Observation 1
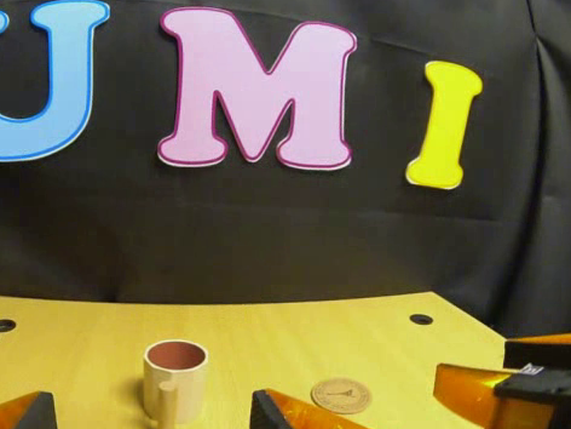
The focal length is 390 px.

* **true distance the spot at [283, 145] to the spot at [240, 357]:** 41.2 centimeters.
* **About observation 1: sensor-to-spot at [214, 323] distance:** 69.1 centimeters.
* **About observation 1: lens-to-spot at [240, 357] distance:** 58.3 centimeters.
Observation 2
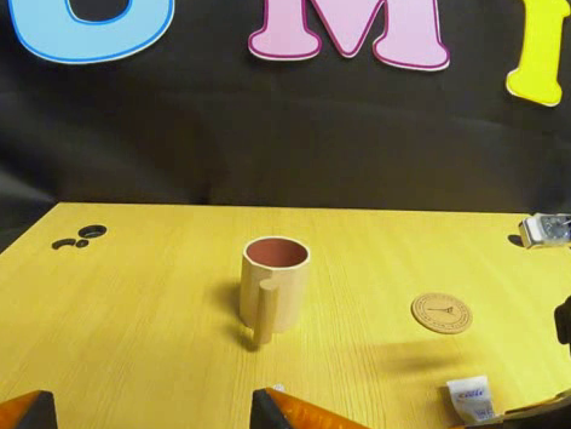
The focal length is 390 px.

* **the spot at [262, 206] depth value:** 78.4 centimeters.
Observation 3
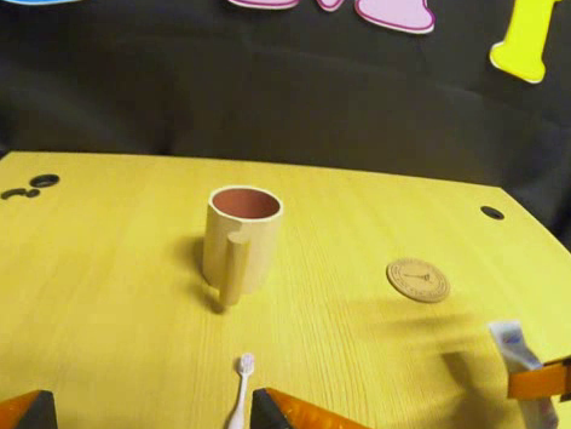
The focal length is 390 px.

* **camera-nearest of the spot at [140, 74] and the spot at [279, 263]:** The spot at [279, 263].
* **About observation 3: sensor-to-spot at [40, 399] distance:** 11.0 centimeters.
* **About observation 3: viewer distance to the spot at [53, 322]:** 30.4 centimeters.
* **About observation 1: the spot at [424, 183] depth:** 79.7 centimeters.
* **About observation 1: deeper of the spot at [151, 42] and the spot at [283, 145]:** The spot at [283, 145].
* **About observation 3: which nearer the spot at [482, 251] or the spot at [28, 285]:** The spot at [28, 285].
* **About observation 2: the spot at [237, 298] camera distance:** 50.2 centimeters.
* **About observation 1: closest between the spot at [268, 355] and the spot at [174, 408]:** The spot at [174, 408].
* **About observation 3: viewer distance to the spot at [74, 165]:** 62.1 centimeters.
